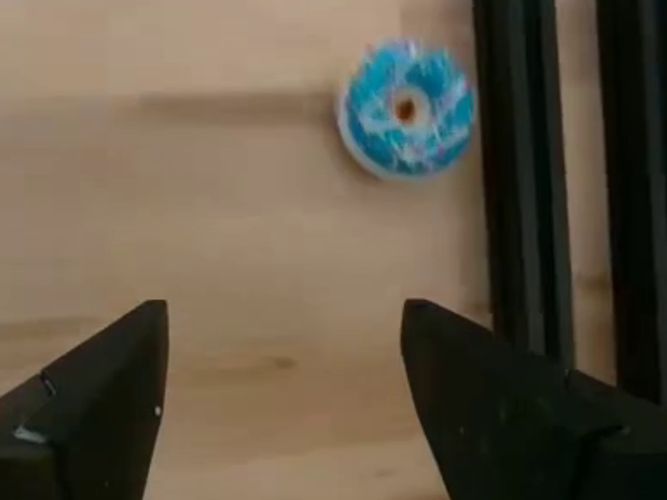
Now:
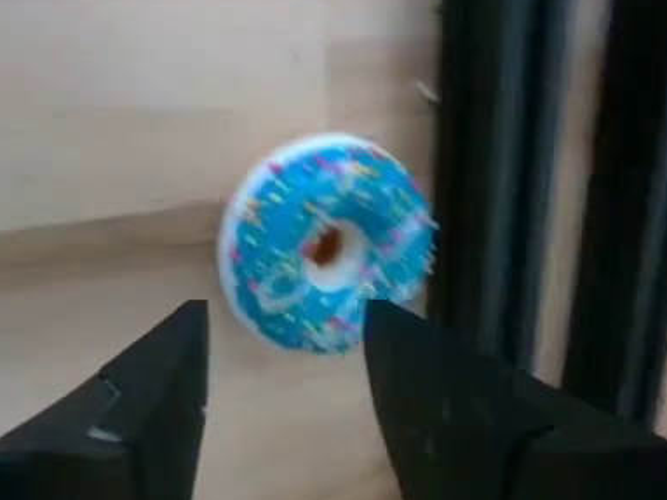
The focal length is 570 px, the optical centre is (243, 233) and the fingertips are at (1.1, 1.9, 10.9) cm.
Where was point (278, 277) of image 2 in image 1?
[373, 109]
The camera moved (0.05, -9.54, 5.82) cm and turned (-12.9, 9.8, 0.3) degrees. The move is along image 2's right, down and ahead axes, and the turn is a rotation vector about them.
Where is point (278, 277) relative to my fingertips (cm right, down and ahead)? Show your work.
Same point in image 1: (373, 109)
Lens distortion: small
Without the rotation = (373, 109) rotated by (12.9, -9.8, -0.3) degrees = (278, -31)
Disparity in y = -31 - 277 = -308 px
Pixels from centre = -31 - 233 = -264 px
Depth = (focal length * move down - pixels from centre * move ahead) / disparity = (570 * (-9.54) - (-264) * 5.82) / (-308) = (-5437.8 - (-1536.48)) / (-308) = -3901.32 / (-308) = 12.7 cm
Right of the camera = (x - centre x) * depth / focal length = (278 - 243) * 12.7 / 570 = 0.8 cm
Down from the camera = (y - centre y) * depth / focal length = (277 - 233) * 12.7 / 570 = 1.0 cm
From the fingertips = (right, down, depth) - fingertips = (0.8, 1.0, 12.7) - (1.1, 1.9, 10.9) = (-0.3, -0.9, 1.8) cm
Between the fingers? no
